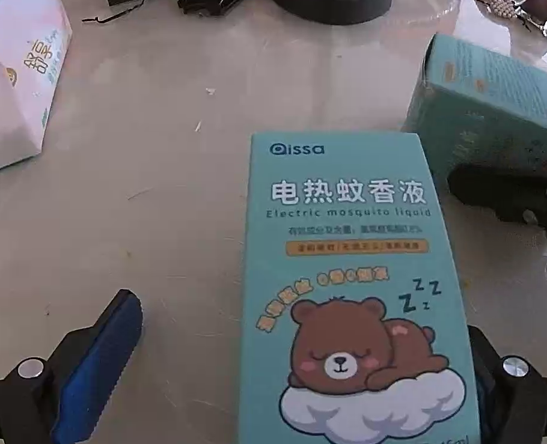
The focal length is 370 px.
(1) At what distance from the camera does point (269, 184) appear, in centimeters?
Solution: 8.6 cm
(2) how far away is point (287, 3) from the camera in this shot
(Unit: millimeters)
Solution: 224 mm
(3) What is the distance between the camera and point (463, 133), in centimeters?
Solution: 11.5 cm
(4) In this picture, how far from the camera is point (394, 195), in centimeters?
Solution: 8.3 cm
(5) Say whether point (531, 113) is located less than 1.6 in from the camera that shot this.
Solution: No
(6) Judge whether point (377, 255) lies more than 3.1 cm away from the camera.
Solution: Yes
